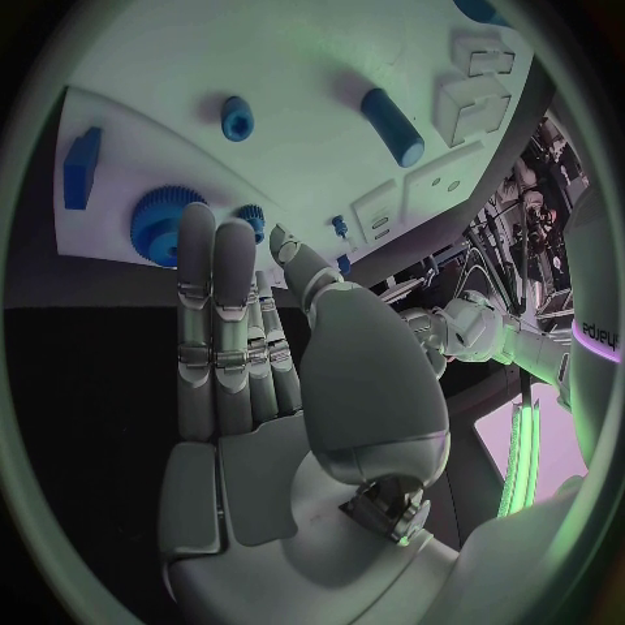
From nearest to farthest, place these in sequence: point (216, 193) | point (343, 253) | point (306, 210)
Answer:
point (216, 193)
point (306, 210)
point (343, 253)

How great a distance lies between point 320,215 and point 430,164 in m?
0.13

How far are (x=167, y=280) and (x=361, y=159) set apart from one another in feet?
0.71

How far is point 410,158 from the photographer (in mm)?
62

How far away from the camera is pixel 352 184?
144 millimetres

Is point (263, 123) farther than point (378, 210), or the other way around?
point (378, 210)

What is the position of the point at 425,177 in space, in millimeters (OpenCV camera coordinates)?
(128, -118, 145)

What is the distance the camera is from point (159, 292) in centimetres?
16.6

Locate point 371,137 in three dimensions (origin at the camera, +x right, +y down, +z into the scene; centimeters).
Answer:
(4.8, -10.5, 10.1)

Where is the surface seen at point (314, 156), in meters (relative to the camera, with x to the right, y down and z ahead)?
(0.004, -0.088, 0.106)

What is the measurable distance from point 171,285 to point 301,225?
0.531ft

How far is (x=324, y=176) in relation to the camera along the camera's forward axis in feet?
0.41

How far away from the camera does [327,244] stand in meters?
0.23

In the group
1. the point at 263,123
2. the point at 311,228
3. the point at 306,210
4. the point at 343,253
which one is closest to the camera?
the point at 263,123

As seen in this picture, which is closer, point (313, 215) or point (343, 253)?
point (313, 215)

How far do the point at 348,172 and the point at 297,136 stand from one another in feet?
0.19

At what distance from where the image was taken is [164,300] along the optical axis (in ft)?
0.61

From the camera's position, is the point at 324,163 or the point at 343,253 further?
the point at 343,253

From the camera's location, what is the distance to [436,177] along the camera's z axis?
14.8 centimetres

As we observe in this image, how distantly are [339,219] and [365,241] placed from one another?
0.342ft

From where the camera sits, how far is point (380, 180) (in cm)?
14.9

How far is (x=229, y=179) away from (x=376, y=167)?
12.4cm

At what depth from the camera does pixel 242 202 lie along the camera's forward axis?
11.9 centimetres
